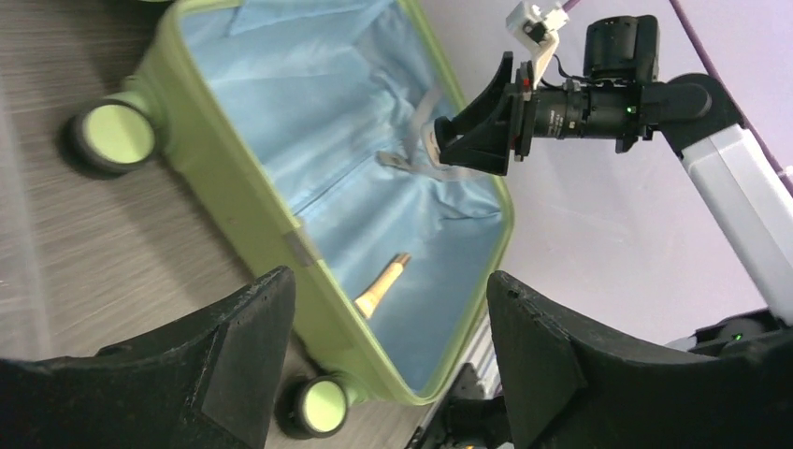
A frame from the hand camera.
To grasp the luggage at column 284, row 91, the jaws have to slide left.
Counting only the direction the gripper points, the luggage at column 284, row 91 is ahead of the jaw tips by 37 centimetres.
